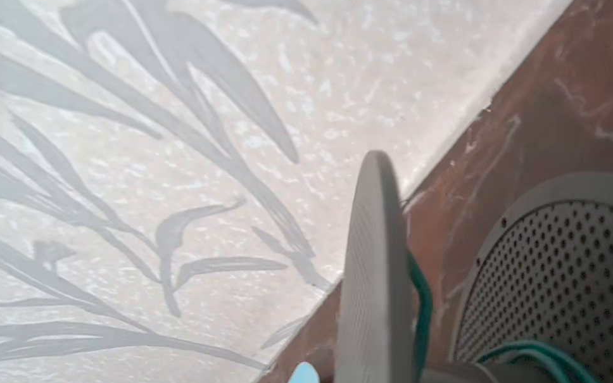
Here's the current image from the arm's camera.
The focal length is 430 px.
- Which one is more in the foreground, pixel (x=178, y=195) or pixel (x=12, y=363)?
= pixel (x=178, y=195)
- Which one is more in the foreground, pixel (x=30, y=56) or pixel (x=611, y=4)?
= pixel (x=611, y=4)
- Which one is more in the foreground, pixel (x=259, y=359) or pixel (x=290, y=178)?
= pixel (x=290, y=178)
